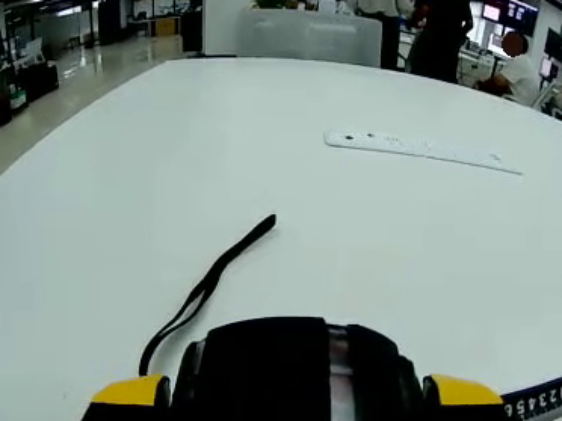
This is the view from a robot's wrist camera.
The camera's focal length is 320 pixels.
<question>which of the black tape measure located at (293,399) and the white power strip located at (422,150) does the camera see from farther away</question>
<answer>The white power strip</answer>
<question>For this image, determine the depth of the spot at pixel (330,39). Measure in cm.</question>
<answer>88.0 cm</answer>
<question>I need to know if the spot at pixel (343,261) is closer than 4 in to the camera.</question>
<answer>No</answer>
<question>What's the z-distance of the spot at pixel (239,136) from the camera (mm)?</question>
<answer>383 mm</answer>
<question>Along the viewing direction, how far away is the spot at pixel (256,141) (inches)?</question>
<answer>14.7 in</answer>
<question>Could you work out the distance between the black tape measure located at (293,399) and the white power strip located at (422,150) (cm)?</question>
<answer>38.9 cm</answer>
